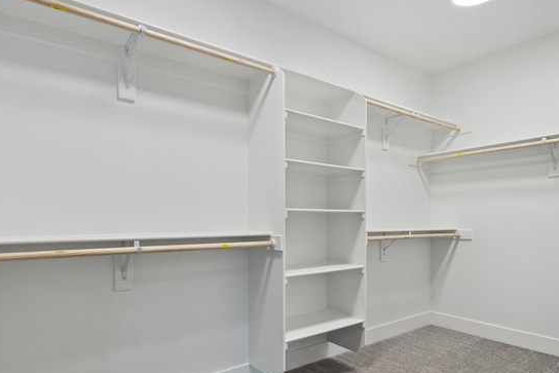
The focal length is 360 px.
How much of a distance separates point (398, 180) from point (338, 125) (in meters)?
1.26

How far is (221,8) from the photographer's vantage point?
2412 millimetres

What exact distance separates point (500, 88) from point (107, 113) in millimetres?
3392

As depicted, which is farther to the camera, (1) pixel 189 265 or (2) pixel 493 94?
(2) pixel 493 94

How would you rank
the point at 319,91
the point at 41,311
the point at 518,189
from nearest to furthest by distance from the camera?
the point at 41,311, the point at 319,91, the point at 518,189

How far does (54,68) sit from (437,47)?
10.3 feet

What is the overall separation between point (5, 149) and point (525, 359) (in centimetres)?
378

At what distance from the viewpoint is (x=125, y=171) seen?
1975 mm

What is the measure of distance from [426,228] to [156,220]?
2.57 metres

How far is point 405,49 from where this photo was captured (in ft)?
11.2

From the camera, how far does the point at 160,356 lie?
202 centimetres

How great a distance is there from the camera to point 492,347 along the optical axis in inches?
121

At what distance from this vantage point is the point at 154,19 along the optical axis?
213 cm

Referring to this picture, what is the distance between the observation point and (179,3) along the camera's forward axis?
223cm

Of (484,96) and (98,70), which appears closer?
(98,70)

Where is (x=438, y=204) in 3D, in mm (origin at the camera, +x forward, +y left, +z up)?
(3766, -1642, -194)

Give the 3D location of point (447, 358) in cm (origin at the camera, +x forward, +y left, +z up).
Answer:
(283, -132, -135)

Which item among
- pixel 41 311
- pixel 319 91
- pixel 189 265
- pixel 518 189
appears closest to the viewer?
pixel 41 311

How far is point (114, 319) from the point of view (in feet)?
6.19

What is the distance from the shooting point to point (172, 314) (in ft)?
6.81

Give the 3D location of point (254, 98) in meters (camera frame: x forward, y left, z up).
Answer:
(2.43, 0.17, 0.60)

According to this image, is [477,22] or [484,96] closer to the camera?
[477,22]

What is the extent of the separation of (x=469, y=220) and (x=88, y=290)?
3.32 meters
